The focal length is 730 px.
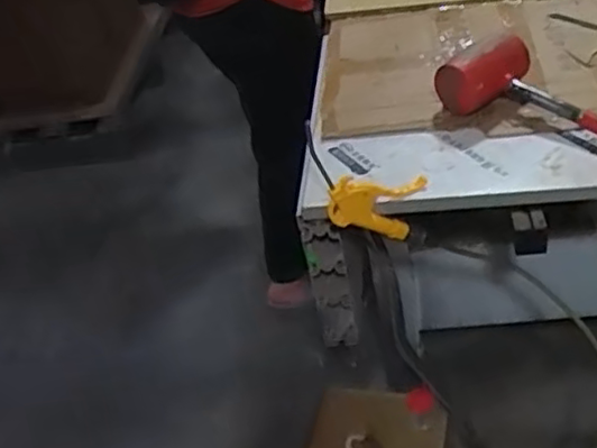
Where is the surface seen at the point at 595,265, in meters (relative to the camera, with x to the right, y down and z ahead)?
(0.560, 0.079, 1.330)

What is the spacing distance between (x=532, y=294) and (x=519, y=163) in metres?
0.560

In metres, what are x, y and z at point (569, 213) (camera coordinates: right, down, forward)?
(0.485, -0.018, 1.263)

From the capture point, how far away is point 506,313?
1.444 meters

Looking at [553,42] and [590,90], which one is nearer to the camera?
[590,90]

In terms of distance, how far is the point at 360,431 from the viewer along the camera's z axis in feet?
4.433

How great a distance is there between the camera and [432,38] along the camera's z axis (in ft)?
4.100

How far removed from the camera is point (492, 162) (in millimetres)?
919

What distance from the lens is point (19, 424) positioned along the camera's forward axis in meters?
2.200

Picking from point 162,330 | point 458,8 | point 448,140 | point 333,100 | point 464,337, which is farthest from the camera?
point 162,330

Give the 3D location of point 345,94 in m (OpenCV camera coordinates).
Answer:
(0.075, -0.206, 1.156)

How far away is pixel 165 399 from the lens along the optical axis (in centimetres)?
211.2

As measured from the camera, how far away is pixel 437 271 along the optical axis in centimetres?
137.3

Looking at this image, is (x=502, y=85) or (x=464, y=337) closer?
(x=502, y=85)

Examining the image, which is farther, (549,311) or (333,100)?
(549,311)

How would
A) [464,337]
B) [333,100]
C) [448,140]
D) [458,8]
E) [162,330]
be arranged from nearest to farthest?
[448,140]
[333,100]
[458,8]
[464,337]
[162,330]

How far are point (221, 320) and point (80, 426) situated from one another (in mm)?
480

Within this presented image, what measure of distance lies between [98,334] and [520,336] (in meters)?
1.255

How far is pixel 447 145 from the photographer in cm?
97.3

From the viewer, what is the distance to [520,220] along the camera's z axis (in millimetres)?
934

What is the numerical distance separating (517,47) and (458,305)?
0.624 m

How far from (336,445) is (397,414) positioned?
126 mm

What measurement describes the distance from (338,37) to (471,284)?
541mm
